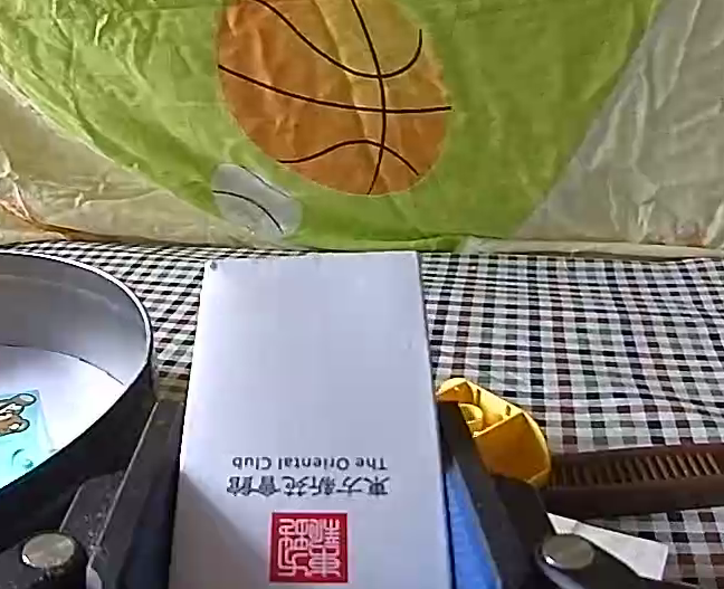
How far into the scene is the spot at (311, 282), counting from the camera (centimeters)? 12 cm
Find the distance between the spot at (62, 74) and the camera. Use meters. 0.45 m
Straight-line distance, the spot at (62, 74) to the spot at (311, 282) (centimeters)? 42 cm
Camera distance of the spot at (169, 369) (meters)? 0.36 m
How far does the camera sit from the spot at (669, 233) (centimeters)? 47 cm
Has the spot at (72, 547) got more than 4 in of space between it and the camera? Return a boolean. False
